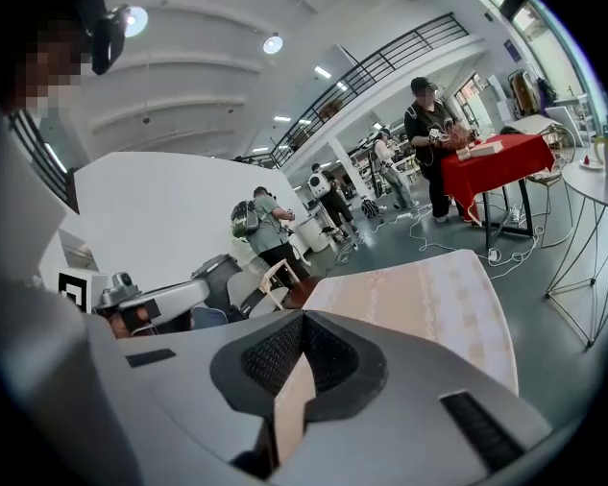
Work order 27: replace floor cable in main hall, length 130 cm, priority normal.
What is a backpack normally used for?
It is used for carrying belongings on a person's back.
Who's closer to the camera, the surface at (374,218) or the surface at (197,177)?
surface at (197,177)
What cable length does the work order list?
The work order lists a cable length of 130 cm.
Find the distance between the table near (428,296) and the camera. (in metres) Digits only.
0.29
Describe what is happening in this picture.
Several people, some wearing backpacks, stand around a bright indoor workspace with tables and cables, seen past a grey gripper in the foreground.
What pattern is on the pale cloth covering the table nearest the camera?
It has a faint checked pattern.
